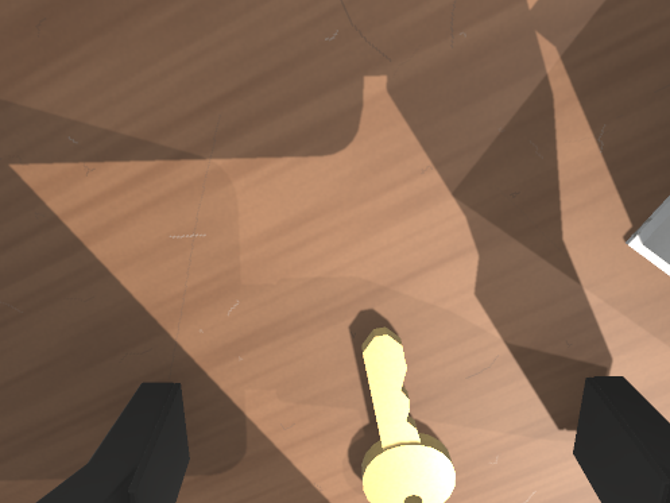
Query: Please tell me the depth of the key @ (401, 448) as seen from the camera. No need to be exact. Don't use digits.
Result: twelve centimetres
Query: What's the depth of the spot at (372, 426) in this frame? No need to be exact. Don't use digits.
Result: twelve centimetres
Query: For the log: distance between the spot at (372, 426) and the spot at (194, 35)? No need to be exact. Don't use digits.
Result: eight centimetres
